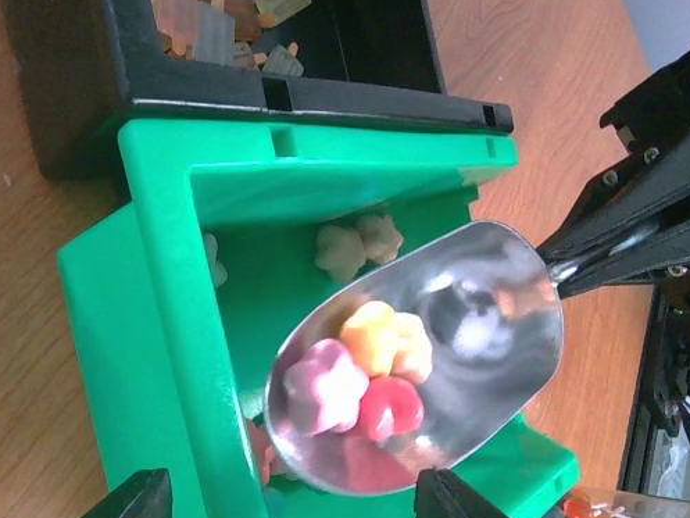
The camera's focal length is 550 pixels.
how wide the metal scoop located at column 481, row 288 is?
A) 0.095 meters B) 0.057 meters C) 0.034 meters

B)

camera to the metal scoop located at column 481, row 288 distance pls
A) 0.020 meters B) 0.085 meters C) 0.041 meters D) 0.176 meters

D)

